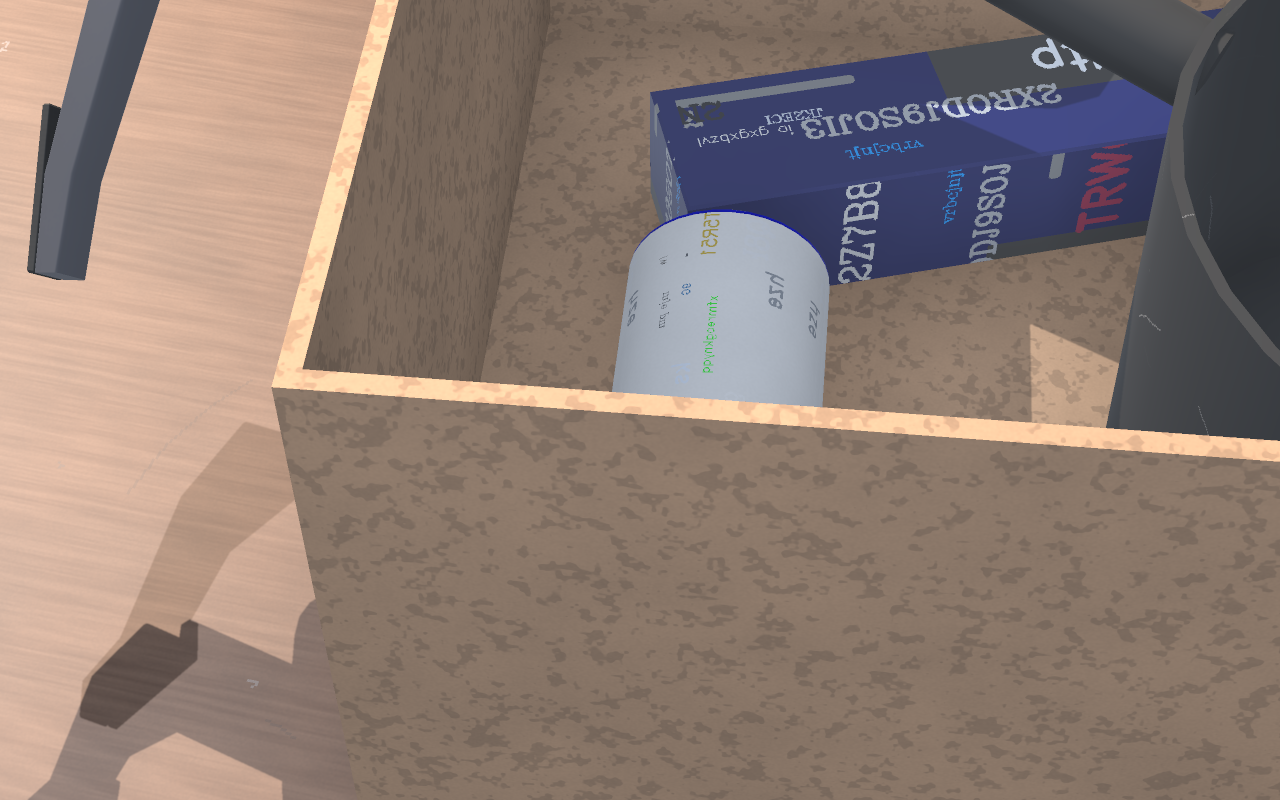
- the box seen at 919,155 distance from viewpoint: 59.1cm
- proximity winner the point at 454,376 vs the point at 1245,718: the point at 1245,718
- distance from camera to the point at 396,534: 40.3cm
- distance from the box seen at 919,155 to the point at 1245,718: 21.5cm
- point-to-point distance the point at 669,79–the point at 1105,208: 14.1cm
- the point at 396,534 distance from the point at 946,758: 12.4cm
